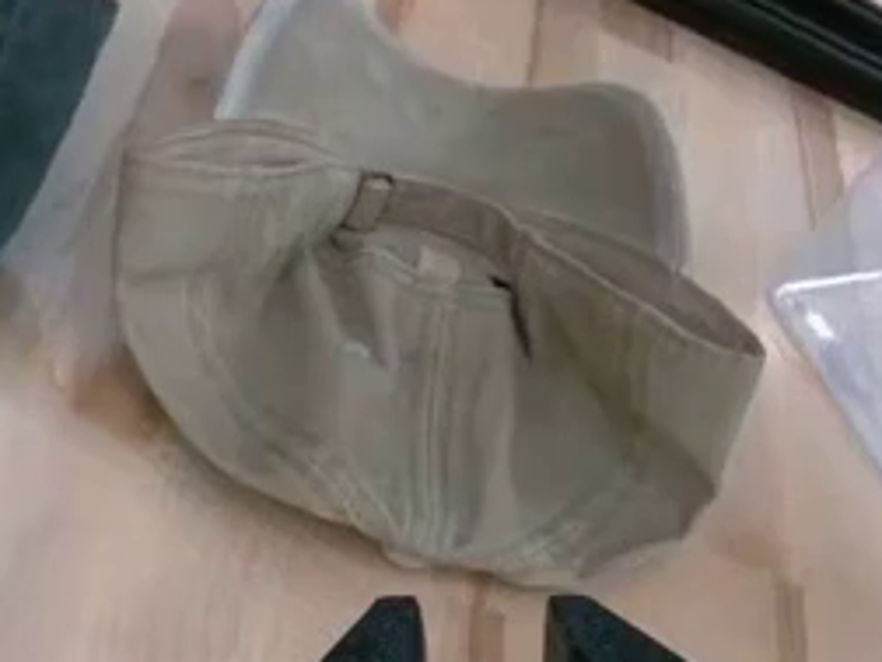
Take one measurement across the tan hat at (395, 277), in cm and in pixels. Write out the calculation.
Actual size ≈ 18.4 cm
Endpoints: (122, 169), (740, 414)
Apparent size = √((740 - 122)² + (414 - 169)²) = 665 px
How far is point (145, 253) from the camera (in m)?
0.305
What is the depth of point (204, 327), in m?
0.322
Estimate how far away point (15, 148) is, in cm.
29.8
